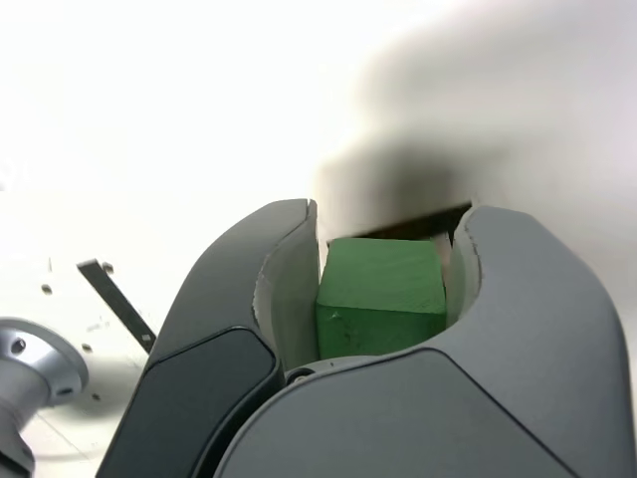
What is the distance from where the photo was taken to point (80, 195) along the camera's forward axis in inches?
10.46

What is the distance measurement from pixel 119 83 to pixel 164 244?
0.11 meters

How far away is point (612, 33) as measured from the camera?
0.631 ft

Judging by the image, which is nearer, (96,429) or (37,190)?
(37,190)

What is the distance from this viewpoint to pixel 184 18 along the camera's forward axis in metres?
0.20

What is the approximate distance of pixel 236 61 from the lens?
0.21 meters

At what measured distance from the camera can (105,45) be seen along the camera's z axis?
215 mm

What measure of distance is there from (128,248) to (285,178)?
132 mm

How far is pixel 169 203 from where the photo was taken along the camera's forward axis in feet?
0.86

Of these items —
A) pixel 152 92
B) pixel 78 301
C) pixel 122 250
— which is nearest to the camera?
pixel 152 92

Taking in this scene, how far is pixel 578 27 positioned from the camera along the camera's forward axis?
19.2 cm

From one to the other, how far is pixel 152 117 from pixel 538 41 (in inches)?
8.57

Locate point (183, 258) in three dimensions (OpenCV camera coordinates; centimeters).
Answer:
(-9.7, 1.4, 28.6)

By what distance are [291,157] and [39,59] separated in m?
0.15

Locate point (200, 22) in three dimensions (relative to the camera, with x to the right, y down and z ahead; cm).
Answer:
(-6.1, -11.6, 20.5)

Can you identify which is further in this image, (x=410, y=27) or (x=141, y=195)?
(x=141, y=195)

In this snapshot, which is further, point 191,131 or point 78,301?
point 78,301

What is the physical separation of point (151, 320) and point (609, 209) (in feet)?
1.11

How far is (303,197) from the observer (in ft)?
0.83

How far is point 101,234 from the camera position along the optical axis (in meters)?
0.28

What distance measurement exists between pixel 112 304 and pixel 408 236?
241 millimetres

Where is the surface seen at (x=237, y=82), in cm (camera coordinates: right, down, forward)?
(-4.4, -8.9, 22.0)

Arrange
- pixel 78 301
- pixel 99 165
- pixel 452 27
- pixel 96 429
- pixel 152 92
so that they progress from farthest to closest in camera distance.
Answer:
pixel 96 429, pixel 78 301, pixel 99 165, pixel 152 92, pixel 452 27
